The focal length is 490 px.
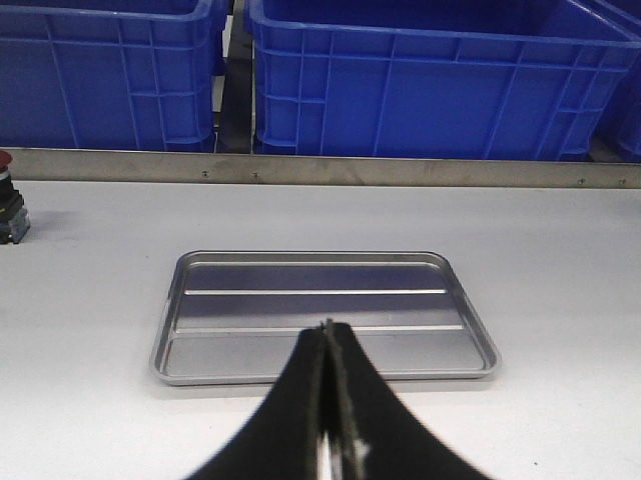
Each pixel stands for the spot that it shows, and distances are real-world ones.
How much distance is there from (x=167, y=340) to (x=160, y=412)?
0.060 m

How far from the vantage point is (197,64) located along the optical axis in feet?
1.692

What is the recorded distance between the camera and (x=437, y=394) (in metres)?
0.331

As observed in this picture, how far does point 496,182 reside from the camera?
615 mm

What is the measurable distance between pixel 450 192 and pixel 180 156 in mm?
320

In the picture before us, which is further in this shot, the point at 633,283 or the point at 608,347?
the point at 633,283

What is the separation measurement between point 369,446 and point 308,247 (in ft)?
1.334

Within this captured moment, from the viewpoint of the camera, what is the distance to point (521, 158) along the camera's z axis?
0.609 meters

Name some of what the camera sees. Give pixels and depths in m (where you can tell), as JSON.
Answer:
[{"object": "push button", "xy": [11, 209]}, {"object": "tray", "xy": [301, 276], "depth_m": 0.428}]

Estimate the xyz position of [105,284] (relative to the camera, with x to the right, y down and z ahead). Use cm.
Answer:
(-17.3, 4.6, 40.5)

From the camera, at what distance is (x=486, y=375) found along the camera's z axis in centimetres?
34.4

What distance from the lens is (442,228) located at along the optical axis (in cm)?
52.3

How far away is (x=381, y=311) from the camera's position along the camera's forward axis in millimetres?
395

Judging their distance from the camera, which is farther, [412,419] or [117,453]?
[117,453]

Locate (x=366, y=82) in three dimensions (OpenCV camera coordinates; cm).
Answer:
(5.2, -15.7, 53.2)

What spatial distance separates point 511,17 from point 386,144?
0.416 meters

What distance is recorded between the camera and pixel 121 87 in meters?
0.514

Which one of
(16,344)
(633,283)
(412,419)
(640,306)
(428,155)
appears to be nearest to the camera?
(412,419)
